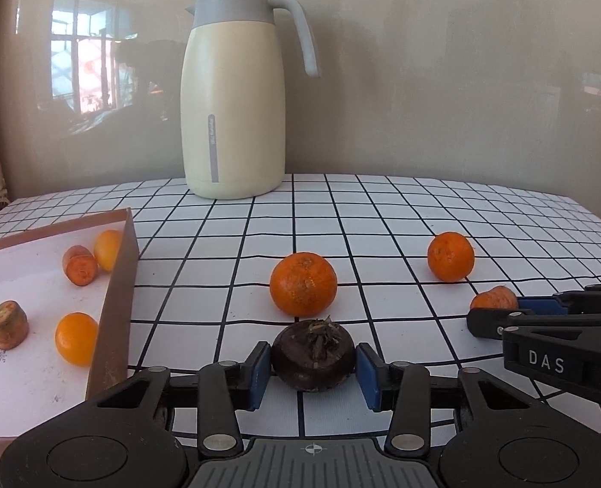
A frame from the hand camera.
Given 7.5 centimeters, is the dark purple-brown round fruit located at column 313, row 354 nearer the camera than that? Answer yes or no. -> No.
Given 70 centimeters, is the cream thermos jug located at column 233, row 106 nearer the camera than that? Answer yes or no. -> Yes.
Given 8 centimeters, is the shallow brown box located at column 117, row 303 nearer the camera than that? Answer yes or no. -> No.
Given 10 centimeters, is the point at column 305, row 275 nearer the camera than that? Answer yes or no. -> No.
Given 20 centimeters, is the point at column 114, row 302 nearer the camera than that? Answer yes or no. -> Yes.
